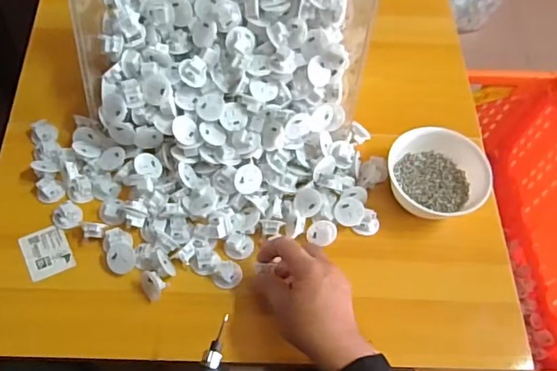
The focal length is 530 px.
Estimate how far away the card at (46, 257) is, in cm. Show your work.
Opposite edges: (23, 261), (69, 243)
True size ≈ 5.6 cm
Size in pixels = √((69 − 23)² + (261 − 243)²) = 49 px
Depth = focal length × true size / size in pixels = 530 × 5.6 / 49 = 60.6 cm
